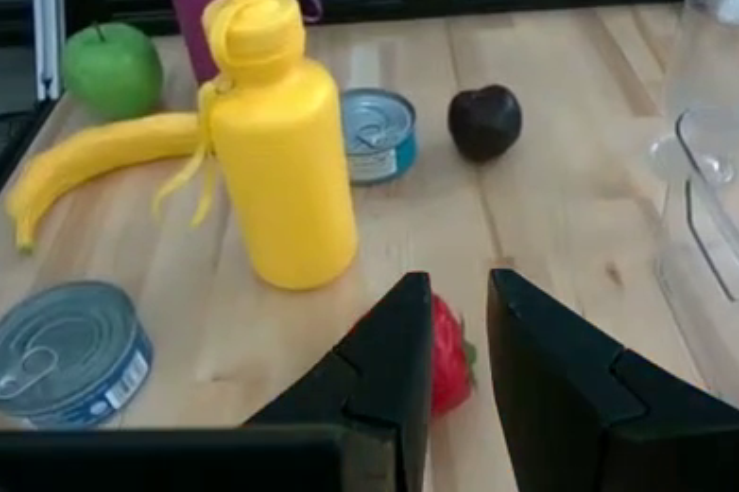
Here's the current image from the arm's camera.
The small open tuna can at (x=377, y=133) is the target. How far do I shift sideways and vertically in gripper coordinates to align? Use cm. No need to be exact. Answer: Move the gripper 4 cm to the left and 6 cm down.
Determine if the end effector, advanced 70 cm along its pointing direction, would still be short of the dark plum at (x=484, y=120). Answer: No
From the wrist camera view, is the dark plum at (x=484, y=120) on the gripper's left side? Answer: No
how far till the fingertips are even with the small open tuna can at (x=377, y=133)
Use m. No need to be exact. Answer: Something like 0.36 m.
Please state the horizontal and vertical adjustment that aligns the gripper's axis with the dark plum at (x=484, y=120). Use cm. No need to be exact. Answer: In the gripper frame, pointing the fingers straight at the dark plum at (x=484, y=120) calls for a shift of 4 cm to the right and 5 cm down.
